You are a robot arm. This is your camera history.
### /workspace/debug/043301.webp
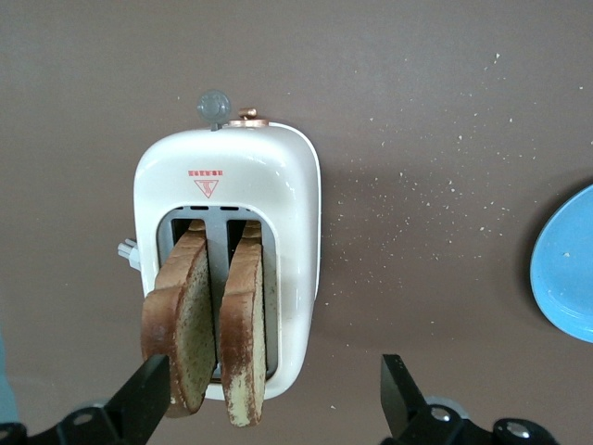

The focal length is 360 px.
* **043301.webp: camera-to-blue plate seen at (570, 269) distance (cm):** 39.5
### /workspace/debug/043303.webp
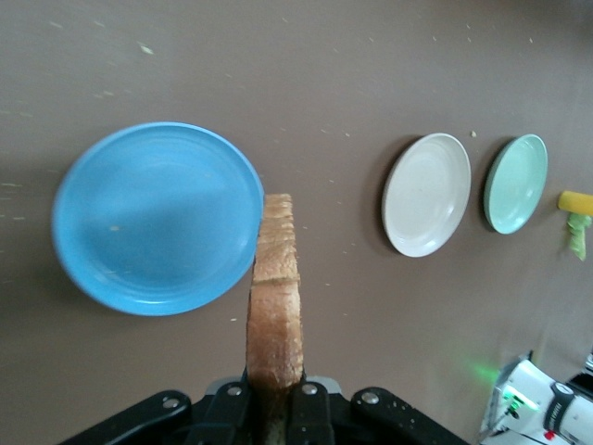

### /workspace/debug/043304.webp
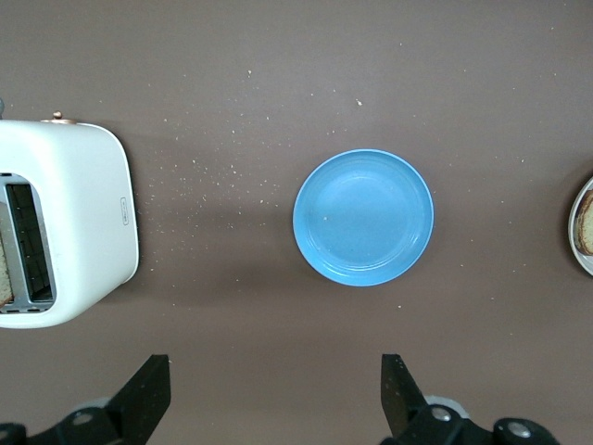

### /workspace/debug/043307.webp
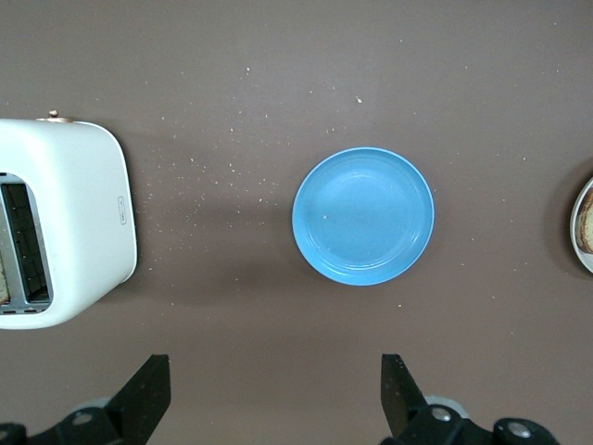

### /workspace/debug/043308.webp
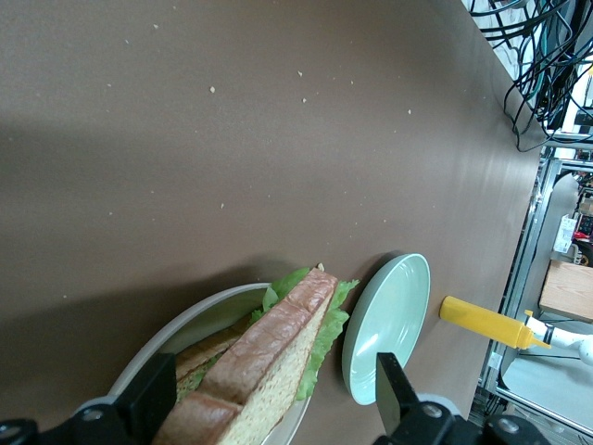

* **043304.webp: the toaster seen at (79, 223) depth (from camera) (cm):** 38.2
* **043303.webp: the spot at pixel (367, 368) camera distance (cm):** 64.4
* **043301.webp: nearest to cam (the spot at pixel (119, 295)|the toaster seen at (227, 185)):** toaster seen at (227, 185)
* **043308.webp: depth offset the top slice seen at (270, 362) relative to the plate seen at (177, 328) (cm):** -5.4
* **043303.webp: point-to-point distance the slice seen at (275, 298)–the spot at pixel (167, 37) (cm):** 31.0
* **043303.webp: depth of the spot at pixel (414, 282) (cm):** 64.9
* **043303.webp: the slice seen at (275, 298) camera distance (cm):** 12.2
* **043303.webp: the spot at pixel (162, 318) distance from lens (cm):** 40.5
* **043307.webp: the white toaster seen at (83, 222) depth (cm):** 39.2
